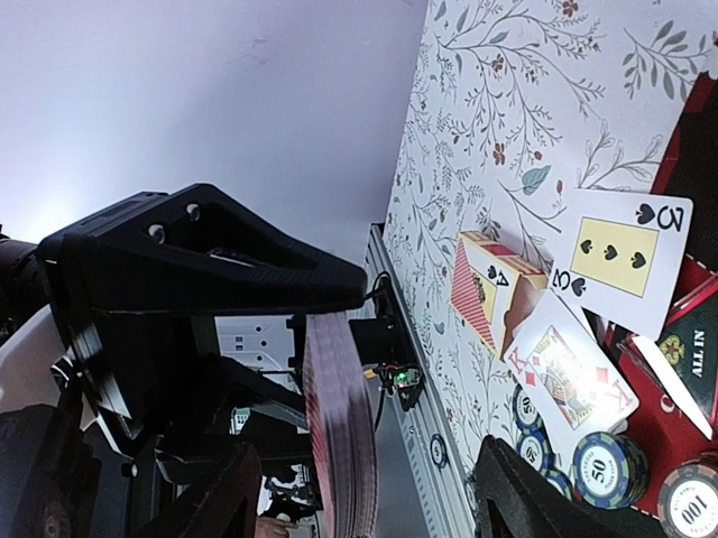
Measured in the wrist cam image, the spade card at (617, 262)'s vertical distance from the end effector's aim line is 0.022 metres up.
Centering the tool tip on the spade card at (617, 262) calls for a sideways translation of 0.124 metres to the right.
Ignoring sideways offset, the spade card at (617, 262) is ahead of the fingertips along the gripper's pointing direction by 0.081 metres.
